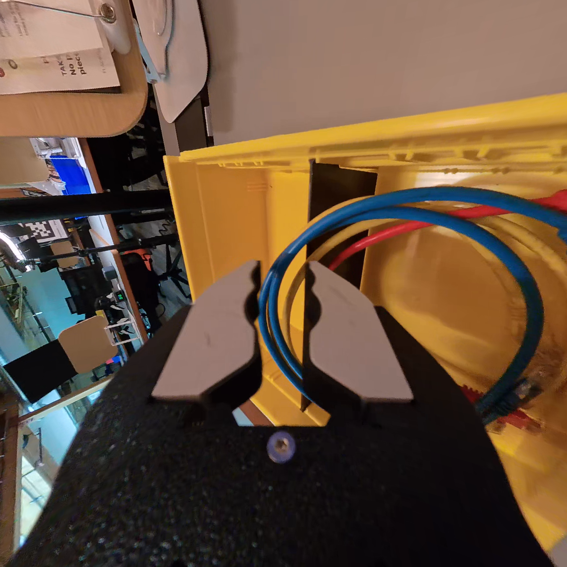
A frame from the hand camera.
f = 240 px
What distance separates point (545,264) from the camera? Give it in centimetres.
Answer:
12.6
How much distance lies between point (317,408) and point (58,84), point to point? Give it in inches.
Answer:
14.0
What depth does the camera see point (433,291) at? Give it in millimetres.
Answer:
174
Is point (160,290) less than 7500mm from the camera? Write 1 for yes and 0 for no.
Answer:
1
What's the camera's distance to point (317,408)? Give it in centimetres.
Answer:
20.8
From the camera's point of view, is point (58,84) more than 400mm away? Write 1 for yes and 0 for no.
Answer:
0
